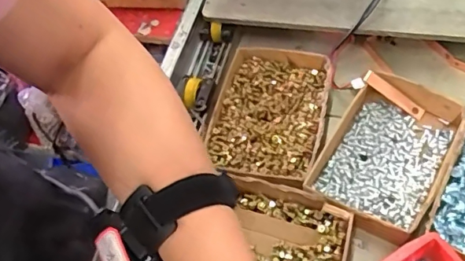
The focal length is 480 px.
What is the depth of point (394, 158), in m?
0.622
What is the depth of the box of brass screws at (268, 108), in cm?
68.6
